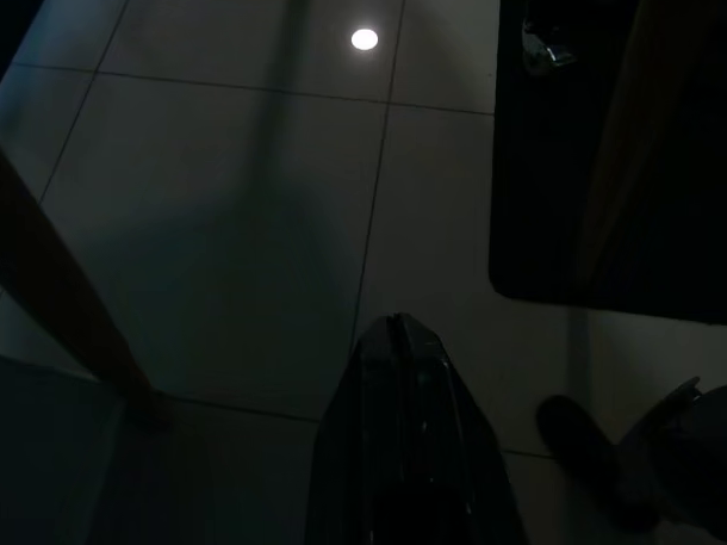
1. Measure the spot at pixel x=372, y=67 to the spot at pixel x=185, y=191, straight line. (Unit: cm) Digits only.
41.6
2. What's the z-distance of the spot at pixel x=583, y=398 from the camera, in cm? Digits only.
68.5
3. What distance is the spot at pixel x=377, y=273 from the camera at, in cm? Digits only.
76.4
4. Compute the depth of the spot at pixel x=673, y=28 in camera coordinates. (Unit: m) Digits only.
0.371
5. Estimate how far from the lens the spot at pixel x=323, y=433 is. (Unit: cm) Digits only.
8.9
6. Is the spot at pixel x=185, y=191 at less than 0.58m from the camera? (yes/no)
no
